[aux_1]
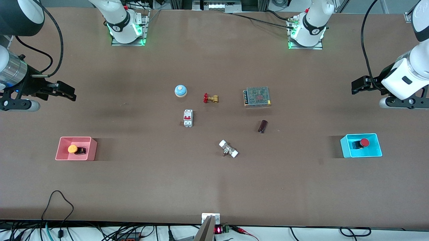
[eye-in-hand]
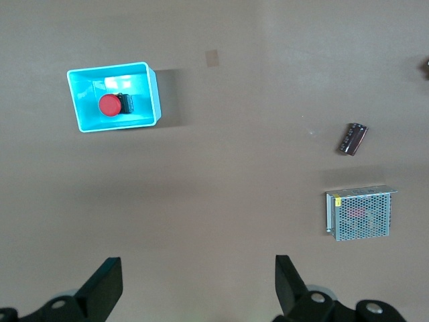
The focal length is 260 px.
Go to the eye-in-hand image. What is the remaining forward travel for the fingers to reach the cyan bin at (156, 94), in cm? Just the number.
33.8

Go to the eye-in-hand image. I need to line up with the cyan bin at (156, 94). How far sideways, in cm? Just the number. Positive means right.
-10.4

